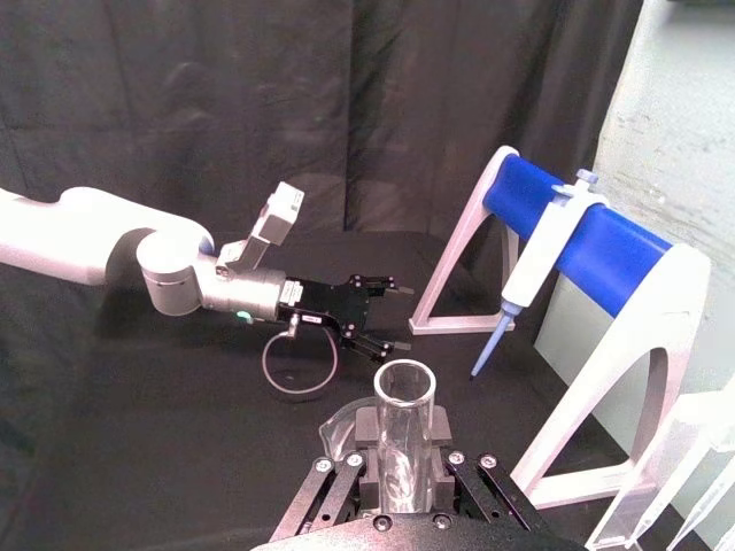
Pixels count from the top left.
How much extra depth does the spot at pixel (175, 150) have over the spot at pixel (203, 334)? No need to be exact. Roughly 192 mm
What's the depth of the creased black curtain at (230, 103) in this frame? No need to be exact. Roughly 772 mm
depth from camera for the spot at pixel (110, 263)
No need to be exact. Roughly 467 mm
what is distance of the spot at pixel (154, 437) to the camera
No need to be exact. Roughly 455 mm
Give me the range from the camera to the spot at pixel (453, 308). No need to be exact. Roughly 735 mm
